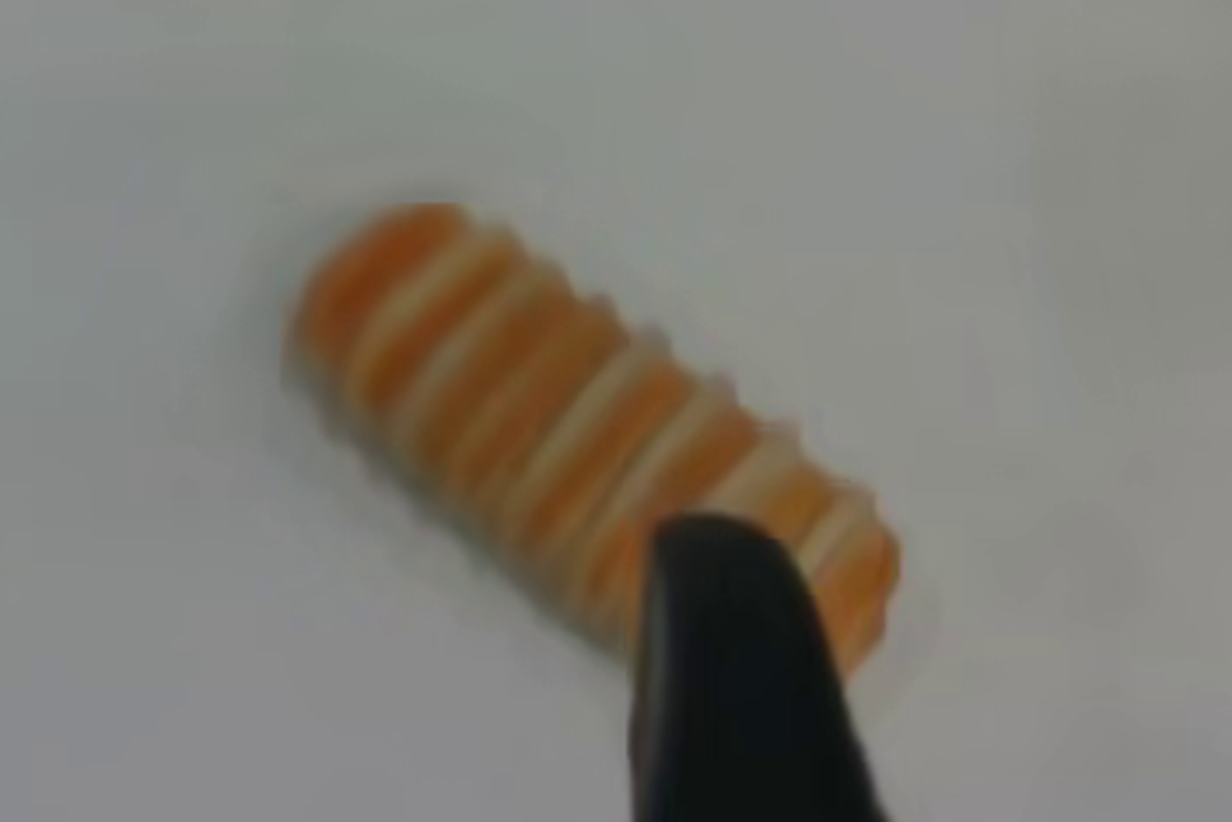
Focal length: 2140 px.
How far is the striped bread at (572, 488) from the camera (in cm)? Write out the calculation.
Physical size ≈ 5.4 cm
Edge pixels: (514, 566), (674, 353)
Apparent size = √((674 - 514)² + (566 - 353)²) = 266 px
Depth = focal length · physical size / apparent size = 2140 · 5.4 / 266 = 43.4 cm
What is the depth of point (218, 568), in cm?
44.5
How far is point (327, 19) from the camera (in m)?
0.538
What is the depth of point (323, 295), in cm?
44.1
